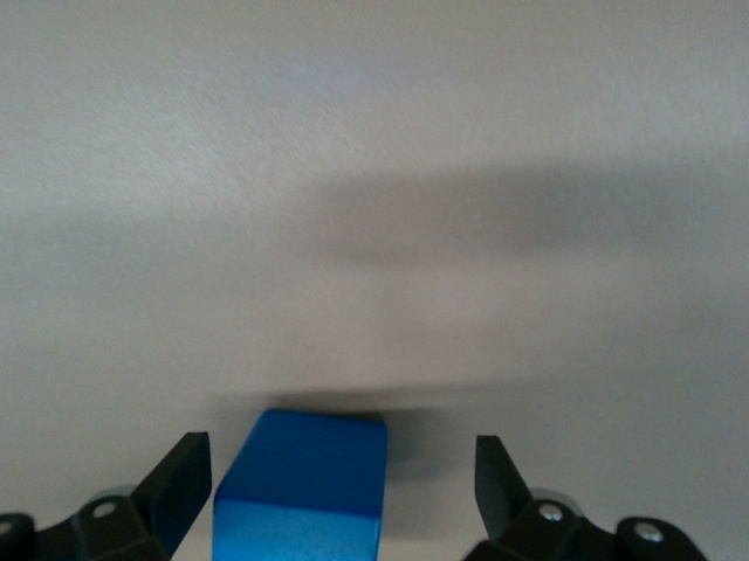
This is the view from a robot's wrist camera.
Which way is the blue block near (x=300, y=493), left or right of the gripper jaws? Format: JSON -> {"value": "left"}
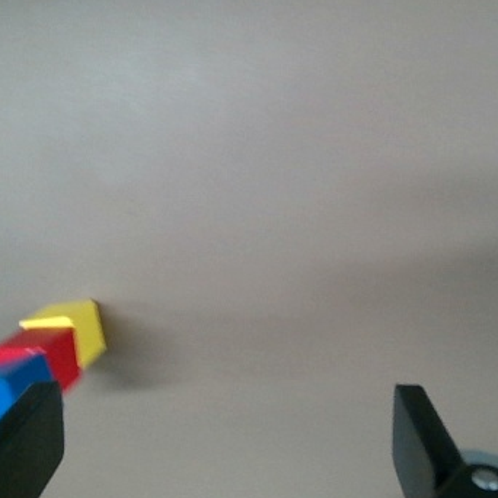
Which way is the yellow block near (x=72, y=315), left or right of the gripper jaws? Format: JSON -> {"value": "left"}
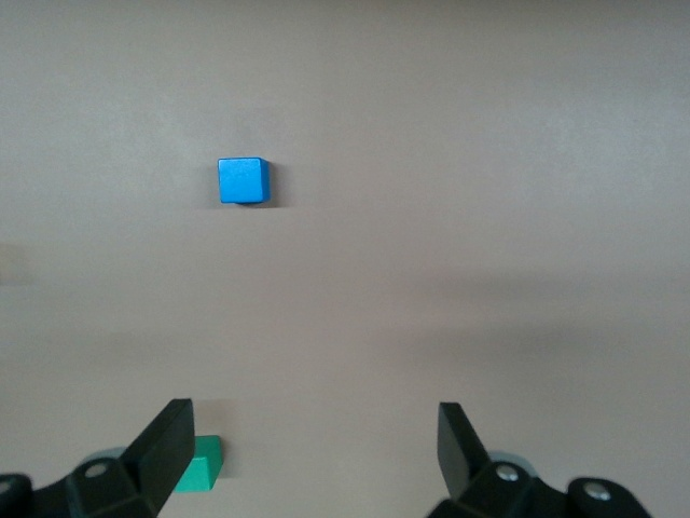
Which way is the green cube near (x=202, y=472), left or right of the gripper jaws? Format: JSON -> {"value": "left"}
